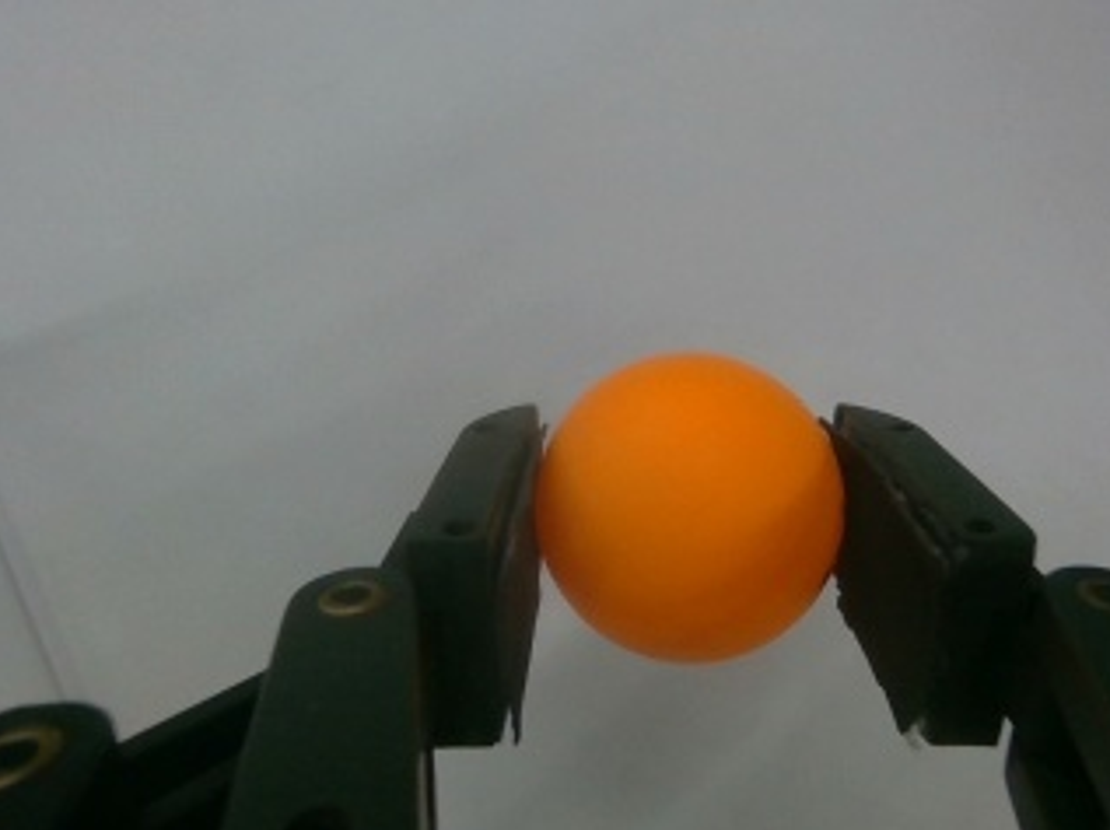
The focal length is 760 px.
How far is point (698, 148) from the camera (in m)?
0.23
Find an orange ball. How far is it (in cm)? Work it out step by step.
Position in the image: (688, 488)
Endpoints: (583, 401), (796, 614)
Size in the image = √((796 - 583)² + (614 - 401)²) = 301 px
True size ≈ 3.5 cm
Distance from the camera = focal length · true size / size in the image = 760 · 3.5 / 301 = 8.8 cm
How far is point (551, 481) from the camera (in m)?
0.09
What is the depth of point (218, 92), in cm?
21.8
